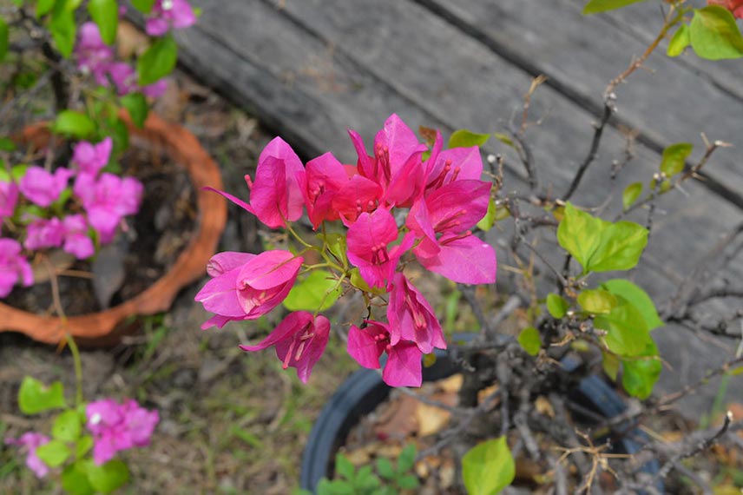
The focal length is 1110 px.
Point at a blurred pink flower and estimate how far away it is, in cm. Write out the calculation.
Pixel: (118, 427)
Opposite edges: (93, 434), (159, 416)
Apparent size = √((159 − 93)² + (434 − 416)²) = 68 px
Real size ≈ 5.1 cm
Distance = focal length × real size / apparent size = 1110 × 5.1 / 68 = 83.2 cm
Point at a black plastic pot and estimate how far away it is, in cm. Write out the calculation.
Pixel: (443, 367)
Opposite edges: (315, 422), (625, 406)
Apparent size = √((625 − 315)² + (422 − 406)²) = 310 px
Real size ≈ 22.9 cm
Distance = focal length × real size / apparent size = 1110 × 22.9 / 310 = 82.0 cm
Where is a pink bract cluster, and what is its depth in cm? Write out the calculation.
Pixel: (375, 242)
Opposite edges: (203, 326), (487, 182)
Apparent size = √((487 − 203)² + (326 − 182)²) = 318 px
Real size ≈ 14.4 cm
Distance = focal length × real size / apparent size = 1110 × 14.4 / 318 = 50.3 cm
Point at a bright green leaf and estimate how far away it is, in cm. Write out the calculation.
Pixel: (580, 234)
Opposite edges: (570, 203), (587, 270)
Apparent size = √((587 − 570)² + (270 − 203)²) = 69 px
Real size ≈ 3.5 cm
Distance = focal length × real size / apparent size = 1110 × 3.5 / 69 = 56.3 cm
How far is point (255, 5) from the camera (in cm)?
98.1
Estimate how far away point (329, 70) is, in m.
0.941
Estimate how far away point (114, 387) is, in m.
0.989
